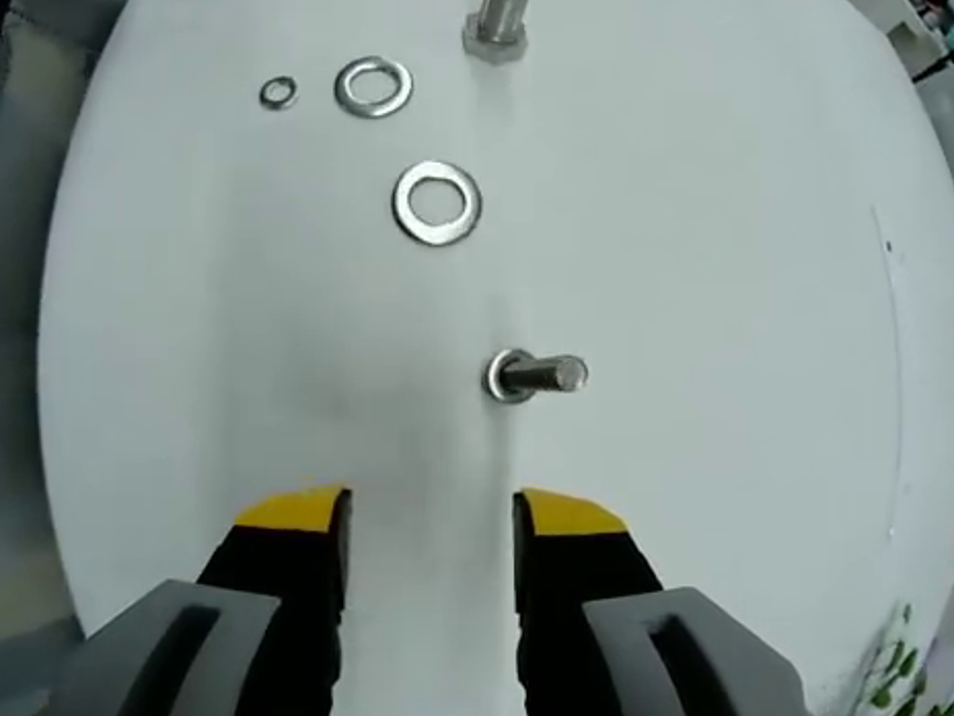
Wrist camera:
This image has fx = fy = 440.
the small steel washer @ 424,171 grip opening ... 3 centimeters
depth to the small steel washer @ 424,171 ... 17 centimeters
